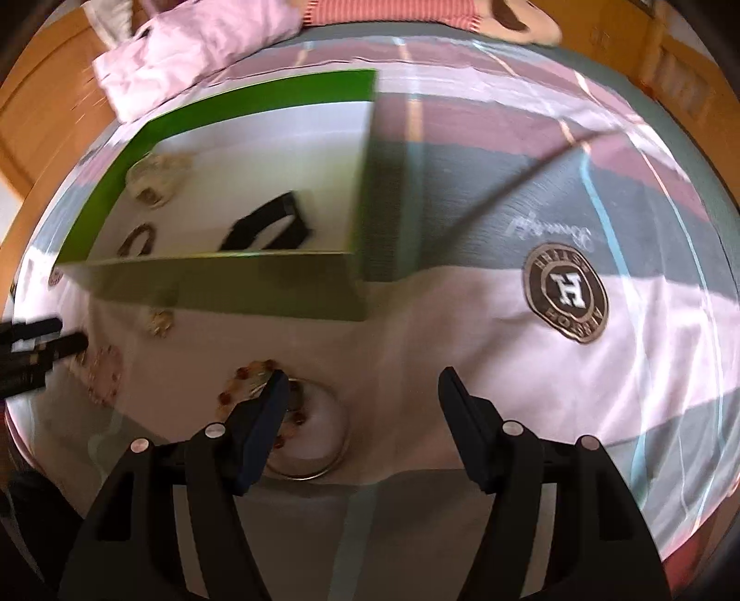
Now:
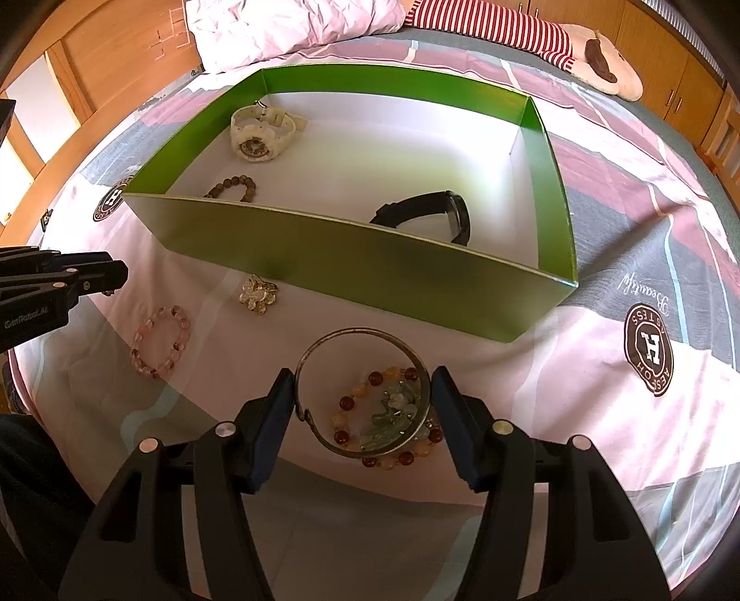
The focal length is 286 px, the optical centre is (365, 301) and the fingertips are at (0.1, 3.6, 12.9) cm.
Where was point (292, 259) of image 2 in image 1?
[177, 290]
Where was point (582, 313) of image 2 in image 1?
[450, 271]
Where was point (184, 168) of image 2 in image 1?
[99, 231]
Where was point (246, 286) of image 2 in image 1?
[149, 318]
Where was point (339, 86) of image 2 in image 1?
[219, 116]
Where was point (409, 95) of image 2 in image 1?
[284, 104]
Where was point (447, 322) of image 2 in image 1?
[297, 313]
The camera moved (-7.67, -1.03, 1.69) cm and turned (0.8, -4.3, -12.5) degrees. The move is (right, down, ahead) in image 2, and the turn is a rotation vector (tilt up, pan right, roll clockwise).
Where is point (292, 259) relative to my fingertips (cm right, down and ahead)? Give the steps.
In image 1: (177, 290)
Lens distortion: too large to triangulate
Estimated depth ≈ 14.6 cm
Right of the camera = (x - centre x) · depth / focal length = (292 - 365) · 14.6 / 286 = -3.7 cm
Down from the camera = (y - centre y) · depth / focal length = (259 - 301) · 14.6 / 286 = -2.1 cm
From the fingertips = (right, down, depth) - fingertips = (-3.7, -2.1, 14.6) - (0.1, 3.6, 12.9) = (-3.8, -5.7, 1.7) cm
Between the fingers? no
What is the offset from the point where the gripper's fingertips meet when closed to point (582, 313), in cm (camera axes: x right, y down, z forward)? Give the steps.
In image 1: (450, 271)
Lens distortion: too large to triangulate
Estimated depth ≈ 15.3 cm
Right of the camera ≈ 14.8 cm
Down from the camera ≈ 0.8 cm
From the fingertips = (right, down, depth) - fingertips = (14.8, 0.8, 15.3) - (0.1, 3.6, 12.9) = (14.7, -2.8, 2.4) cm
Between the fingers? no
